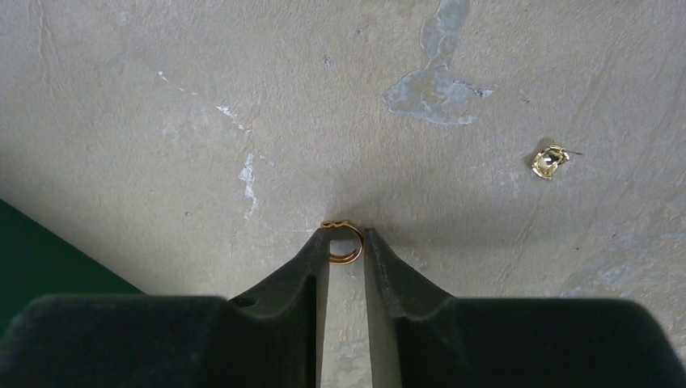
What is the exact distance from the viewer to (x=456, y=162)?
0.135 m

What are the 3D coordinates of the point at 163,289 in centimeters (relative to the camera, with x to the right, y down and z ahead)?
(-9.6, 4.6, 17.9)

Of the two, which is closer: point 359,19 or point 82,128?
point 359,19

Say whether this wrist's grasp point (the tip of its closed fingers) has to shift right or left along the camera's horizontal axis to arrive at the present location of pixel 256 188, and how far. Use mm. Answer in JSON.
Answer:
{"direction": "left", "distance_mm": 38}

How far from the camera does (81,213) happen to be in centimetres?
16.8

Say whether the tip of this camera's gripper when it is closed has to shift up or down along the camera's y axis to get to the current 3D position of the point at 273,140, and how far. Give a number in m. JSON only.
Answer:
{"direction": "up", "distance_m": 0.039}

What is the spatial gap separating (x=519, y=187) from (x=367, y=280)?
0.226 feet

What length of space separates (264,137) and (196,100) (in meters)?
0.031

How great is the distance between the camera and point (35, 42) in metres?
0.139

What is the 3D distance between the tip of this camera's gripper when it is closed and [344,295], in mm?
34

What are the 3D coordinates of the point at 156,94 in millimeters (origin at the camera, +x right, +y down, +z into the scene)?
(-78, -42, 141)

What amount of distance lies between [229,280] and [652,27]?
0.628 ft

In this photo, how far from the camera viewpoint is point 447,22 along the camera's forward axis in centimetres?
11.8

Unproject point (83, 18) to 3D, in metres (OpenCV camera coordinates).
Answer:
(-0.102, -0.069, 0.133)

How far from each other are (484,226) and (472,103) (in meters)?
0.050

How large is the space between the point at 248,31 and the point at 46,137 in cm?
10.7

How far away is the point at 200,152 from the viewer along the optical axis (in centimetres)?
14.8

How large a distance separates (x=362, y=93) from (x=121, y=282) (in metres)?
0.154

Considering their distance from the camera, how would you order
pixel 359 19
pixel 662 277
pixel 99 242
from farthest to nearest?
pixel 99 242
pixel 662 277
pixel 359 19

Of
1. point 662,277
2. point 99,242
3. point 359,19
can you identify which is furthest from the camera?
point 99,242

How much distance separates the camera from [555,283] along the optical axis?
0.490ft

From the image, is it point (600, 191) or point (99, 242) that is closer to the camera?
point (600, 191)

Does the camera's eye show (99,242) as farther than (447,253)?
Yes

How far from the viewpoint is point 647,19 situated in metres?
0.110

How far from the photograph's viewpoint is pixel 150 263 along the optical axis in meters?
0.174

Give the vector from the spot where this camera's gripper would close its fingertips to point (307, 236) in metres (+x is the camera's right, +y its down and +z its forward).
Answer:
(-0.017, 0.001, 0.007)

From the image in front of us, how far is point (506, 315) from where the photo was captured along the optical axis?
0.033 meters
